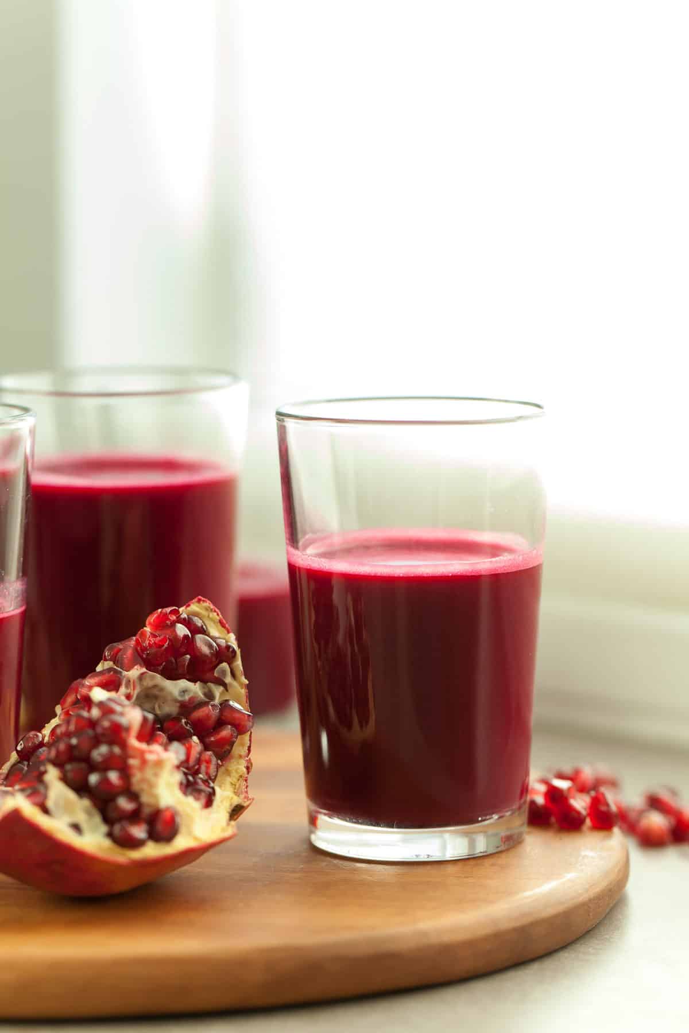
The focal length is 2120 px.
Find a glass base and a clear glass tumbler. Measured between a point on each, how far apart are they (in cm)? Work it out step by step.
Glass base: pixel (416, 838), depth ≈ 56.0 cm
Clear glass tumbler: pixel (413, 618), depth ≈ 55.1 cm
Gap across the image ≈ 5.9 cm
Depth gap = 56.0 − 55.1 = 0.9 cm
Distance = √(gap across the image² + depth gap²) = √(5.9² + 0.9²) = 6.0 cm
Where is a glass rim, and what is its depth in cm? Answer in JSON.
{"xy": [407, 422], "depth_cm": 55.0}
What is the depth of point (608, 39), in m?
0.755
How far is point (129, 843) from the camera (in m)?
0.508
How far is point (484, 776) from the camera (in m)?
0.563
